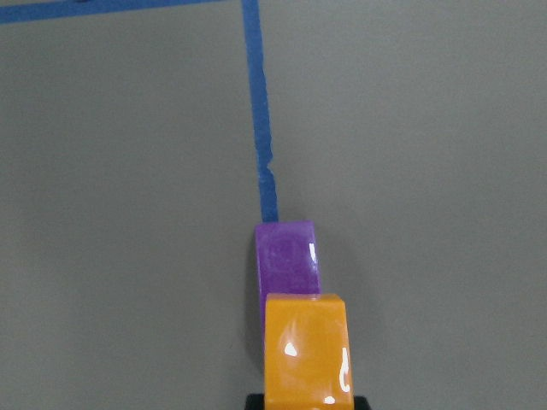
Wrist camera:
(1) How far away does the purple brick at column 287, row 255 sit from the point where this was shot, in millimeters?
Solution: 202 millimeters
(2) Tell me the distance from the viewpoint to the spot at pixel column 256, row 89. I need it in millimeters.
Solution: 229 millimeters
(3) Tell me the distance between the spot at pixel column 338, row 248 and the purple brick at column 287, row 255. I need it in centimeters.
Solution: 3.9 centimeters
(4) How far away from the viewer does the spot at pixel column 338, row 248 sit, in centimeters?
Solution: 22.8 centimeters
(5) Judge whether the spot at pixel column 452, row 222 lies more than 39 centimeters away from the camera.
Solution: No
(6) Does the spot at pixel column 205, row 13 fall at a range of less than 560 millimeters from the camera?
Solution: Yes
